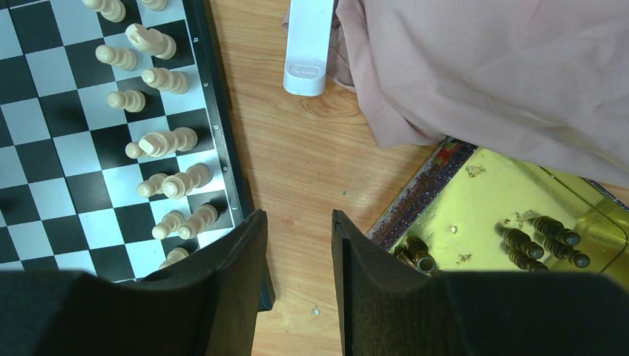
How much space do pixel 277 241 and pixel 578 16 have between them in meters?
0.232

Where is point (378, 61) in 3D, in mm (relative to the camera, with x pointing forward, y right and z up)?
(193, 41, 69)

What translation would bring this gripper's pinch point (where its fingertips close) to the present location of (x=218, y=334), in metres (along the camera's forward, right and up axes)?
(-0.078, -0.015, -0.016)

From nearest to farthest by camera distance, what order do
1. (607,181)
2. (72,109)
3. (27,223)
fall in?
(607,181) < (72,109) < (27,223)

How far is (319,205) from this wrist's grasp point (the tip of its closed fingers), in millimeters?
115

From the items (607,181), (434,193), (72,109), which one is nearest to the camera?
(607,181)

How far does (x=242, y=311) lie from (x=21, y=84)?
0.272m

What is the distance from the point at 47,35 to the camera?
9.16 inches

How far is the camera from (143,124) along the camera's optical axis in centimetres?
24.1

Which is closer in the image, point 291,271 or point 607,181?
point 607,181

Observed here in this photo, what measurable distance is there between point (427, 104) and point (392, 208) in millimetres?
94

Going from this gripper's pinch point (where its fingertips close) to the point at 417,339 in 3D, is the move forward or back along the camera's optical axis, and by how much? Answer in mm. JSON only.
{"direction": "back", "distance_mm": 109}

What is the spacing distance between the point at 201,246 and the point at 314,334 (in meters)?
0.129

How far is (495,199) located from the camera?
25.2 cm

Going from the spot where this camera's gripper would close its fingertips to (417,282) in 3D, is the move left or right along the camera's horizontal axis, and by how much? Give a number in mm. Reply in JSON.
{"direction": "right", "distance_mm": 29}

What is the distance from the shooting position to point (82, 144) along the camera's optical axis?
247mm

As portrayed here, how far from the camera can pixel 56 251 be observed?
0.875 ft

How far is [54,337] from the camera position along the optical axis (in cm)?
3.1

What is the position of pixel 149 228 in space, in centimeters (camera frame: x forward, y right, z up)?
(25.8, -13.2, -4.2)

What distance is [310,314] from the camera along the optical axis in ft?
0.930

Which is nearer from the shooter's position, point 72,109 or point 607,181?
point 607,181

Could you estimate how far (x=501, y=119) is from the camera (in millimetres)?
164

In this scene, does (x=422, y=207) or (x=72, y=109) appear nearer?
(x=422, y=207)

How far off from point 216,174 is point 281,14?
13.0cm

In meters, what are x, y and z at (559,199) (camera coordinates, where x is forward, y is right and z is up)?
(0.249, 0.196, -0.018)

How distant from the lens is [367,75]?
209mm

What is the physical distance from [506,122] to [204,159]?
7.88 inches
